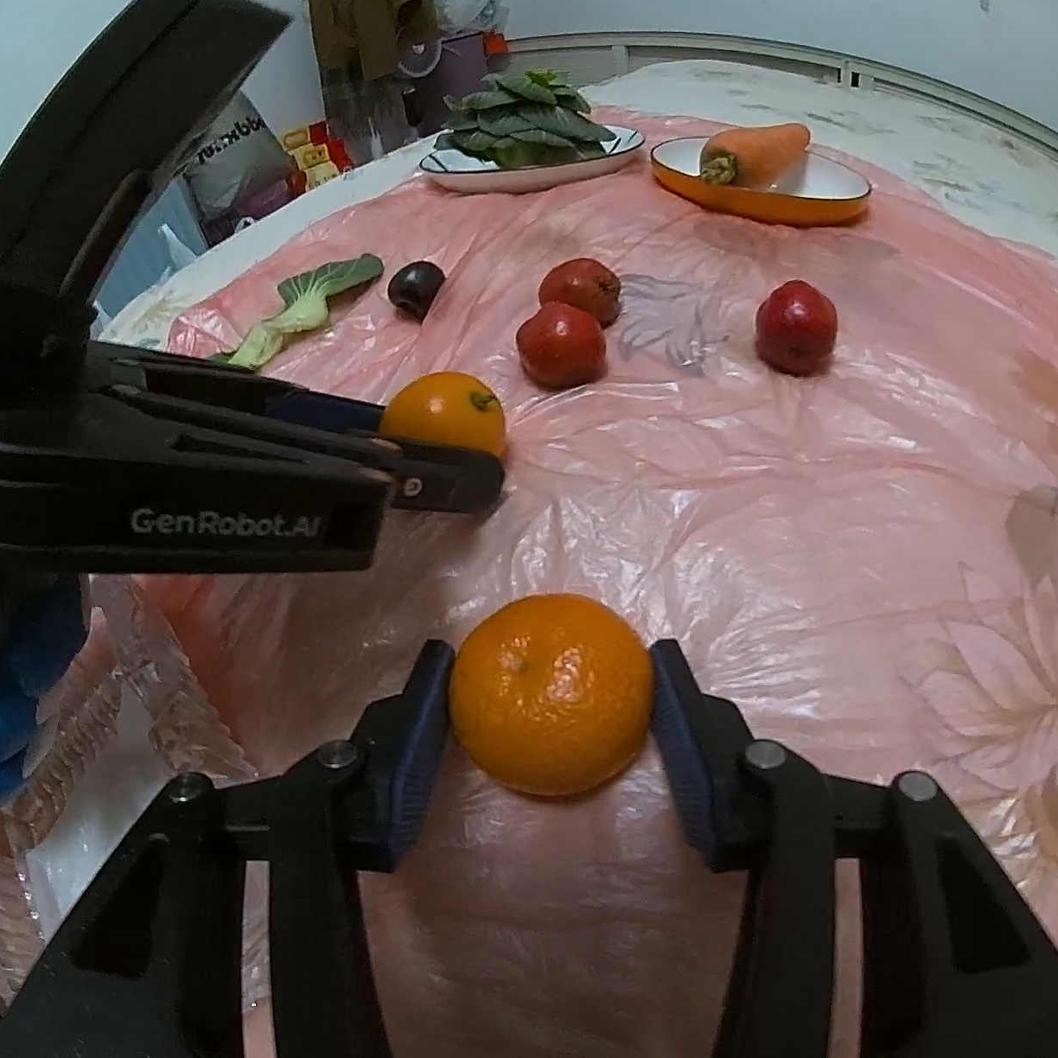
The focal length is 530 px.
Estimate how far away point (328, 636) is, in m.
0.142
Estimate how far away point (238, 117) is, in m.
0.926
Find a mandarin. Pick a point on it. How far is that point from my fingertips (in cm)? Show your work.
Where the fingertips would meet: at (554, 660), depth ≈ 12.9 cm
Mandarin: at (551, 693), depth ≈ 9.9 cm
Forward = object depth - fingertip depth = 9.9 - 12.9 = -3.0 cm
Right of the fingertips ≈ -0.1 cm
Down from the fingertips ≈ -0.2 cm
Distance = √(forward² + right² + down²) = √((-3.0)² + (-0.1)² + (-0.2)²) = 3.0 cm
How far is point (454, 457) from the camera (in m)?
0.142
